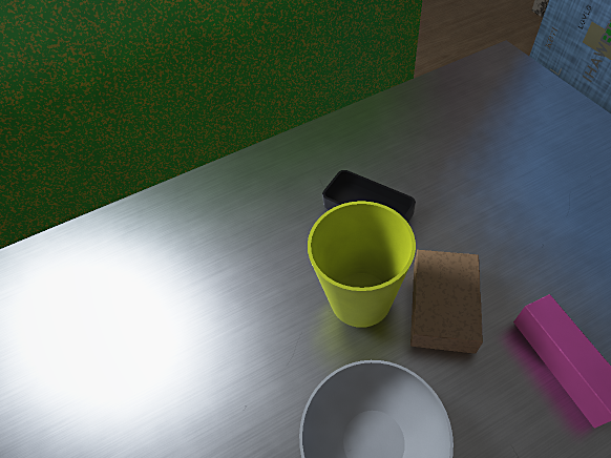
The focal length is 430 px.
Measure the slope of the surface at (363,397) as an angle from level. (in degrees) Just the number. 27
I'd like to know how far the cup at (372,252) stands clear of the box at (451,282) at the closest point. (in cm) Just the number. 1.7
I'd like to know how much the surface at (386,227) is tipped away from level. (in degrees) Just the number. 82
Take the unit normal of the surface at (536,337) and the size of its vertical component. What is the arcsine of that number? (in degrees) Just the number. 0
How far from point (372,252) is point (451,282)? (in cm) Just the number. 8.3
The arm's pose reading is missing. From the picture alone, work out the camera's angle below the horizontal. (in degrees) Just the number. 54
